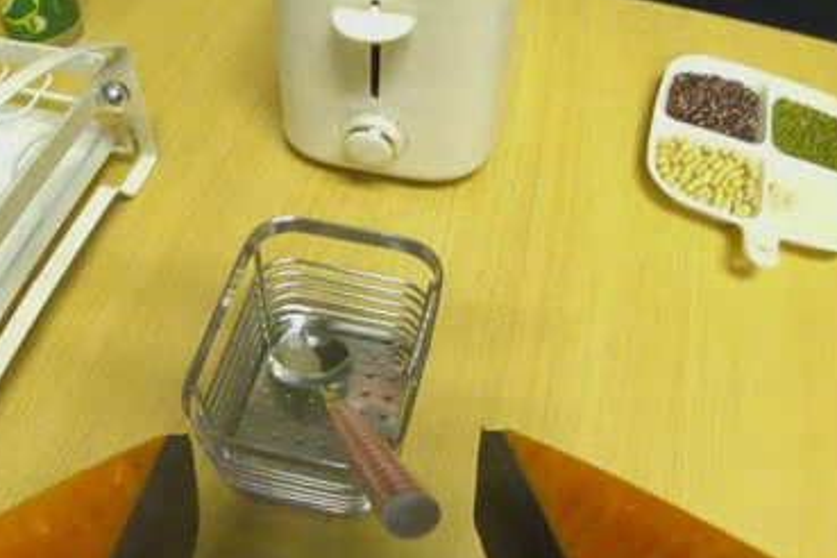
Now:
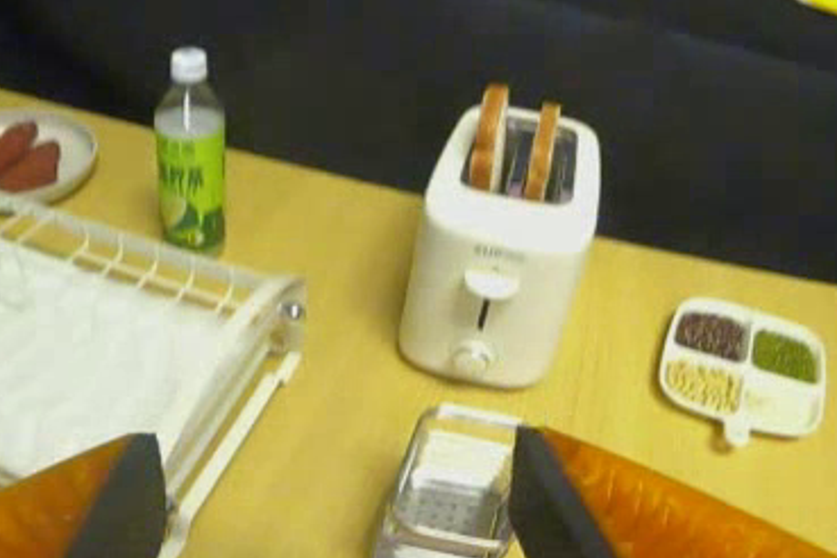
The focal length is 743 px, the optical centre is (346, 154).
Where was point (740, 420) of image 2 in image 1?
[764, 227]
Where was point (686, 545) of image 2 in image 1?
on the gripper
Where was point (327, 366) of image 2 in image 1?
[190, 171]
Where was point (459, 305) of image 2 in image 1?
[340, 59]
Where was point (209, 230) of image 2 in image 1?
[52, 13]
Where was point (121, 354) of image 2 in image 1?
out of view
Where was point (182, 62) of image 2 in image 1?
out of view
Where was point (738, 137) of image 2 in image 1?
out of view
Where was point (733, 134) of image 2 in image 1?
out of view
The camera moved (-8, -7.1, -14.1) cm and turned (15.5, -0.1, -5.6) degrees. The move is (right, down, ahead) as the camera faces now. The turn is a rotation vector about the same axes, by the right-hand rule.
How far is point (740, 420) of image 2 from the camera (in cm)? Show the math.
Match in image 1: (764, 227)
Lens distortion: too large to triangulate
Estimated depth ≈ 45.9 cm
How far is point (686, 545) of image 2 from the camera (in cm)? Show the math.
Match in image 1: it moves with the camera, so can't triangulate
Estimated depth ≈ 9.1 cm
